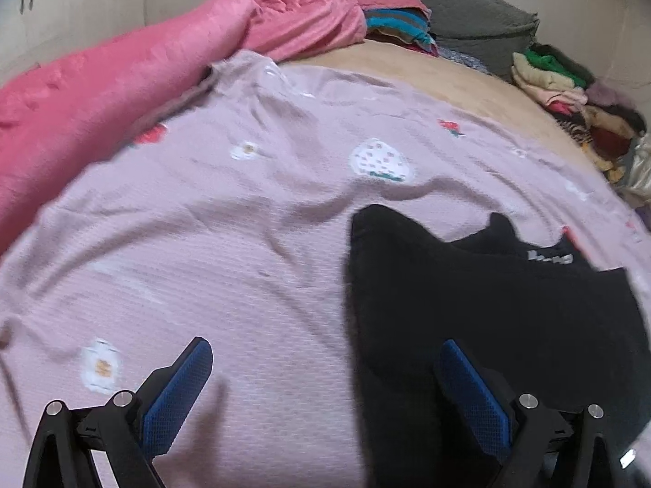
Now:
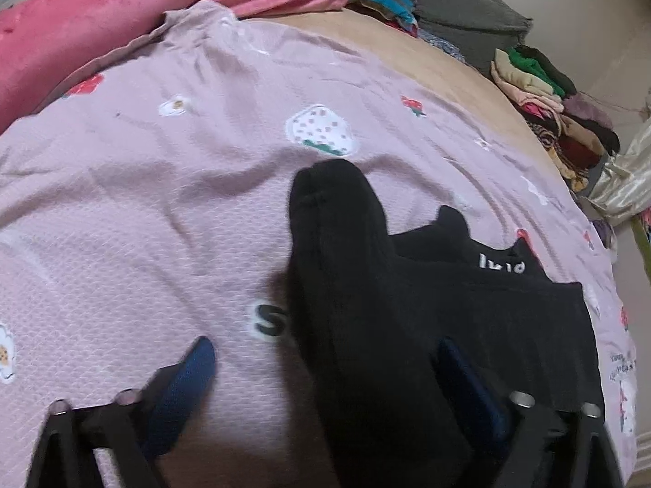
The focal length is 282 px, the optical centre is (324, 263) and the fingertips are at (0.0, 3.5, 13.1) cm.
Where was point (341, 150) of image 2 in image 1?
[400, 176]
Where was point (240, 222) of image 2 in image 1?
[332, 243]
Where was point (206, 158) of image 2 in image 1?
[290, 193]
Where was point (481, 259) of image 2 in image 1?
[529, 254]
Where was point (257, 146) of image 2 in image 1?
[332, 180]
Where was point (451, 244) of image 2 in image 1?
[501, 245]
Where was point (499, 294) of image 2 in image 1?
[547, 283]
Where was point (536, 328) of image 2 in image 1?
[587, 311]
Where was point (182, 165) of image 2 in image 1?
[275, 199]
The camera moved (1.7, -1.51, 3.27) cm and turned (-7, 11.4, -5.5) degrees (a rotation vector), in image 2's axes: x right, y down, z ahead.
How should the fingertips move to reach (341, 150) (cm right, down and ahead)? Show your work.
In image 1: (400, 176)
Lens distortion: too large to triangulate
Depth ≈ 20.4 cm
Right of the camera ≈ 1.3 cm
Down from the camera ≈ -8.7 cm
Offset = (right, down, depth) - fingertips = (1.3, -8.7, 20.4) - (0.0, 3.5, 13.1) = (1.3, -12.2, 7.3) cm
If I closed now, would that point be between the fingertips? no
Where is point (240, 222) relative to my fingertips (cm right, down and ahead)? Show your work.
In image 1: (332, 243)
Lens distortion: small
Without the rotation = (332, 243) rotated by (7, -11.4, 5.5) degrees = (279, 205)
Disparity in x = 279 - 240 = 39 px
Pixels from centre = 279 - 324 = -45 px
Depth = (focal length * move right - pixels from centre * move ahead) / disparity = (282 * 1.7 - (-45) * 3.27) / 39 = (479.4 - (-147.15)) / 39 = 626.55 / 39 = 16.1 cm
Right of the camera ≈ -5.0 cm
Down from the camera ≈ -2.4 cm
Offset = (right, down, depth) - fingertips = (-5.0, -2.4, 16.1) - (0.0, 3.5, 13.1) = (-5.0, -5.9, 3.0) cm
If I closed now, would that point be between the fingertips? no
